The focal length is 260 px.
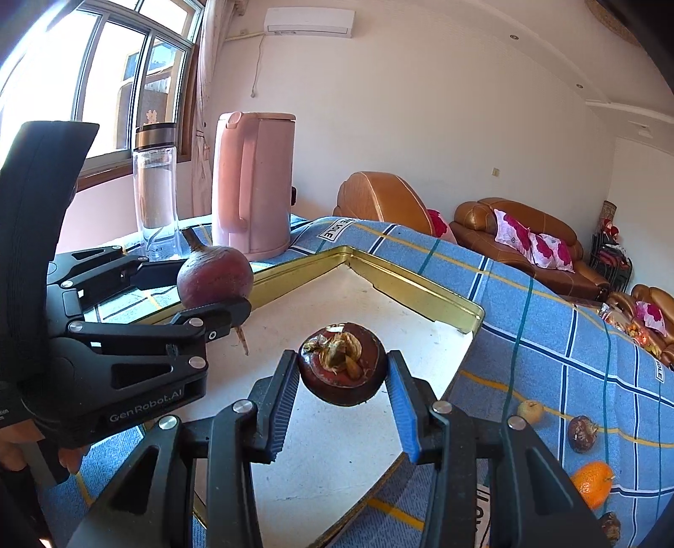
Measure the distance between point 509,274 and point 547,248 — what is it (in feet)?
8.03

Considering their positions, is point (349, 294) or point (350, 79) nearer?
point (349, 294)

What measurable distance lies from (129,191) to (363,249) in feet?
4.97

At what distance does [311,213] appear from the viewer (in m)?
2.42

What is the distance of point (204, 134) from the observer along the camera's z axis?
1825 millimetres

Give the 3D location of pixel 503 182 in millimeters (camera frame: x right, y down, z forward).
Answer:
(1787, -1176, 2239)

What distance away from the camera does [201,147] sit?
5.691 ft

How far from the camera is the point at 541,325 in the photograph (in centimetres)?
24.9

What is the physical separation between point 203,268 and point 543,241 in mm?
2802

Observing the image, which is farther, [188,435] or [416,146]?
[416,146]

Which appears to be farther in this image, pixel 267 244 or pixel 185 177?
pixel 185 177

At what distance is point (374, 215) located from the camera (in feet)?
3.93

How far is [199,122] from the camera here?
1.61 meters

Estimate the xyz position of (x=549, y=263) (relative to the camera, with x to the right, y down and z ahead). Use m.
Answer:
(1.986, -0.253, 1.852)

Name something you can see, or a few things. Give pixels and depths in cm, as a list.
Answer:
- dark mangosteen (343, 371): 10.3 cm
- root (215, 278): 13.7 cm
- small pale fruit (530, 411): 16.4 cm

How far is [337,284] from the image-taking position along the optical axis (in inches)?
12.59

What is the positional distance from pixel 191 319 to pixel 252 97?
8.389ft

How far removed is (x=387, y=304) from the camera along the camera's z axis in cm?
30.3
